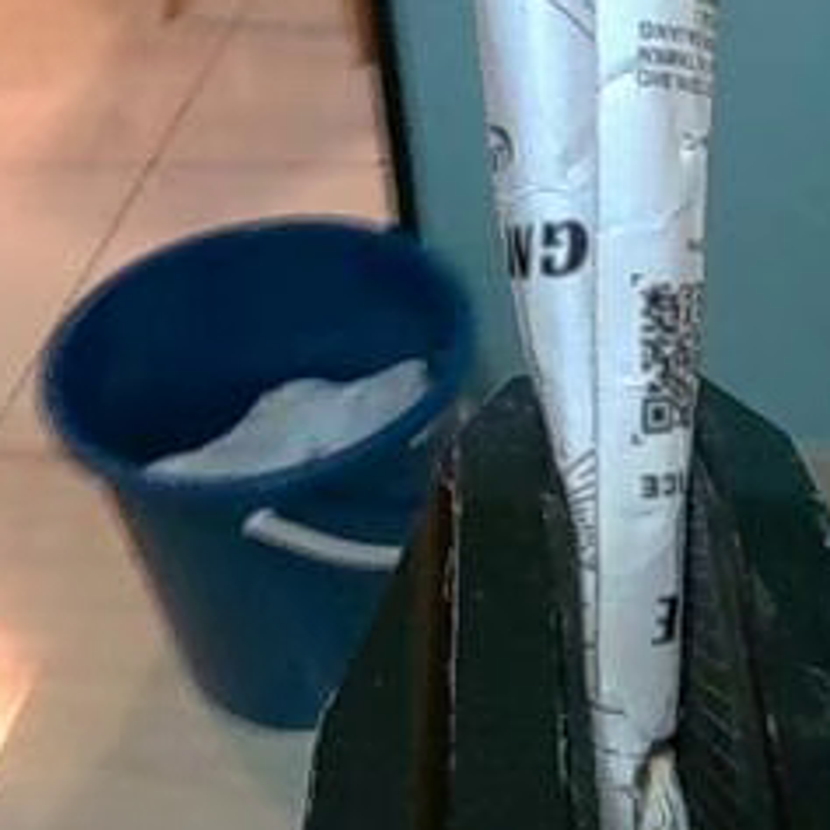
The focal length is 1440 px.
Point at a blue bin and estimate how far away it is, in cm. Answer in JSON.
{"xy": [271, 565], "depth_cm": 87.2}
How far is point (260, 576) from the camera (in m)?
0.877
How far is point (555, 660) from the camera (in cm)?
7.3
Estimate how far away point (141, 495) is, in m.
0.846
